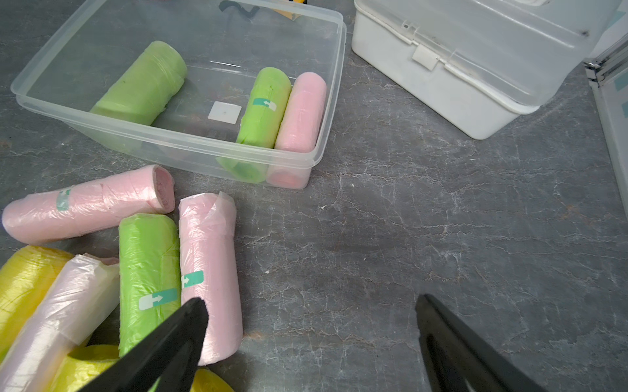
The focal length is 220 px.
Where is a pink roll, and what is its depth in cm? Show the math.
Location: (55, 215)
Opposite edges: (83, 183), (95, 231)
Size in pixels = √((95 − 83)² + (231 − 183)²) = 49 px
True size ≈ 4.8 cm
Depth = focal length × true size ÷ size in pixels = 220 × 4.8 ÷ 49 = 21.6 cm
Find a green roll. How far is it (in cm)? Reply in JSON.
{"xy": [149, 236], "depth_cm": 20.7}
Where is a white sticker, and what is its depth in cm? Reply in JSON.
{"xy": [225, 112], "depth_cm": 31.8}
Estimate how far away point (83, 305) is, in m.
0.189
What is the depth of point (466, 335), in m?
0.070
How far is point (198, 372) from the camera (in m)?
0.191
